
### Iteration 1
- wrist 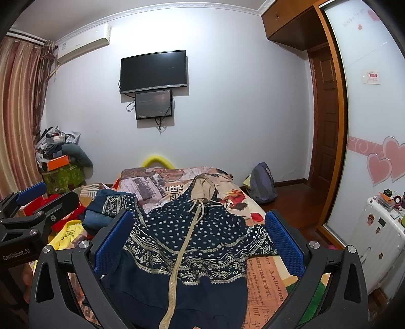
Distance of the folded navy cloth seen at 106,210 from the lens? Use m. 0.54
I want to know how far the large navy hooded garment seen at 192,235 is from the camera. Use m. 0.50
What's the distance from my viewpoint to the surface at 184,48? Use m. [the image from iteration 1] 1.37

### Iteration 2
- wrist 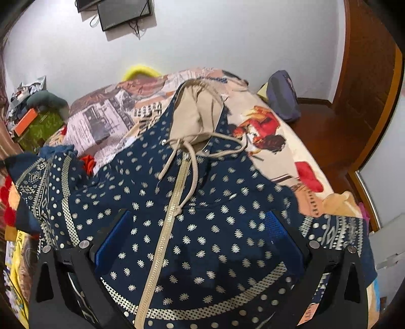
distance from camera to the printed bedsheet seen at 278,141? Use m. 0.36
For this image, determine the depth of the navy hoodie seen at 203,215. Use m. 0.22
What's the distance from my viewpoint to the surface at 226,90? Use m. 0.45

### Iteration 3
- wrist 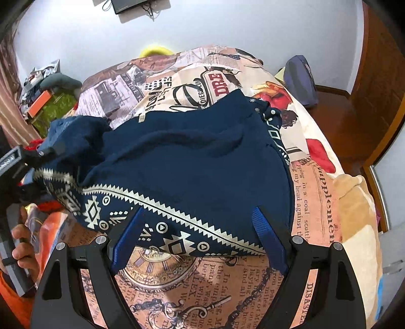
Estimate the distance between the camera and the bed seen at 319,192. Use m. 0.18
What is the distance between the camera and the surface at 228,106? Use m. 0.22
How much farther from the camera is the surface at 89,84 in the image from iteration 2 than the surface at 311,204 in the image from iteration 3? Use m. 0.85
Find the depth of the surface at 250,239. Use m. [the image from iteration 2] 0.19
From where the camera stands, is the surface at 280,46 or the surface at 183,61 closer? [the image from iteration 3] surface at 183,61
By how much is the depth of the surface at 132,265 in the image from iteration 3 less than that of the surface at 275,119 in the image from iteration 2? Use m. 0.25
